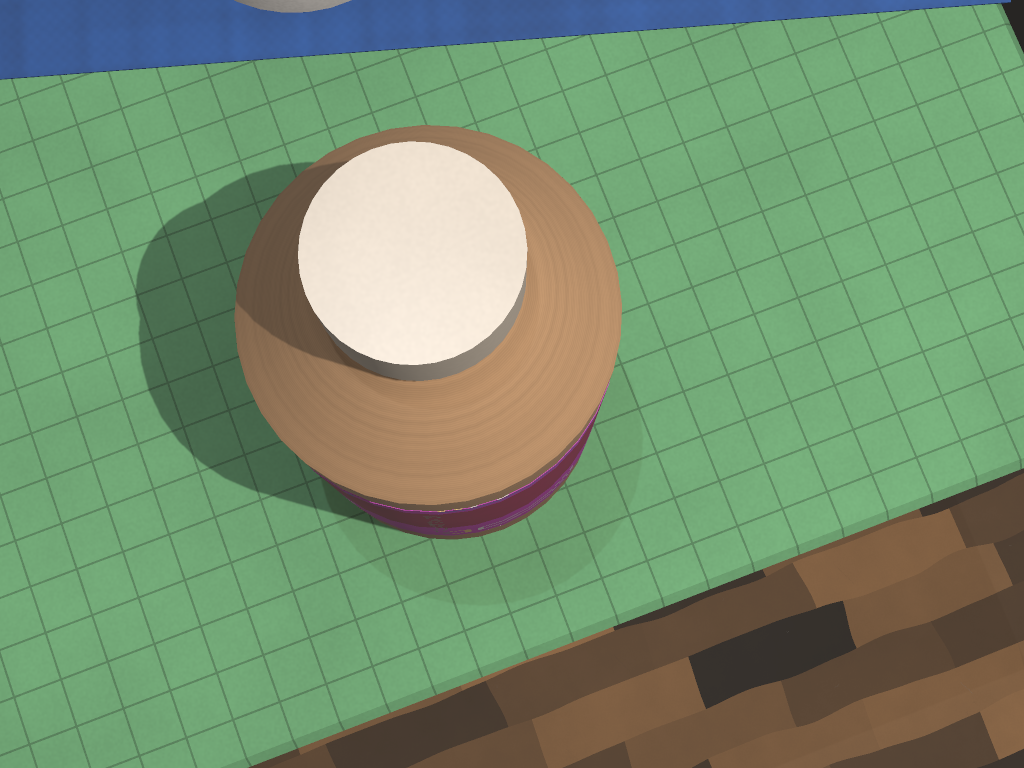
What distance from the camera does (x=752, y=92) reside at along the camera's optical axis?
342 mm

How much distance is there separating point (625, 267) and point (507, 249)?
5.16 inches

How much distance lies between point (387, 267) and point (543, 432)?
1.69 inches

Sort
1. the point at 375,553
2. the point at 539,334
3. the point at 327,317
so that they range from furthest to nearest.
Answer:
1. the point at 375,553
2. the point at 539,334
3. the point at 327,317

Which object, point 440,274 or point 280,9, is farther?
point 280,9

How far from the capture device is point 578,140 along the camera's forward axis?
13.41 inches

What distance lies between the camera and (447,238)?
0.208 meters

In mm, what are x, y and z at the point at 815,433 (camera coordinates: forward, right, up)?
(331, 63, -10)

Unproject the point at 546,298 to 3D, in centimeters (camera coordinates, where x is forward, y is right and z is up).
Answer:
(22.8, 0.5, 1.2)

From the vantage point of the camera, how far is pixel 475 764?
98.7 centimetres

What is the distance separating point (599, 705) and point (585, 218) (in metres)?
0.782

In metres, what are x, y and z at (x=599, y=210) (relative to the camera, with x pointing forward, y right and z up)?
(0.338, 0.019, 0.037)

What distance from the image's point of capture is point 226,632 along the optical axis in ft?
1.064

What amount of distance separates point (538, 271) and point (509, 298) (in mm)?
21

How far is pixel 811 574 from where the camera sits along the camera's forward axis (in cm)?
100.5

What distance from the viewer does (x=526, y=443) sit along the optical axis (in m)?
0.237

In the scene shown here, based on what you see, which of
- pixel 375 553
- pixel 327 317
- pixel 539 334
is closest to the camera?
pixel 327 317

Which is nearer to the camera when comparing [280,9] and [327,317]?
[327,317]

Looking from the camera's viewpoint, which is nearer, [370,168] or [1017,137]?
[370,168]

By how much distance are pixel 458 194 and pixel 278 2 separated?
0.487ft

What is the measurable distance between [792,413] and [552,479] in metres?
0.074

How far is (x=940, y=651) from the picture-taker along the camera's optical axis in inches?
39.28

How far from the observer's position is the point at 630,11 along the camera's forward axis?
13.57 inches
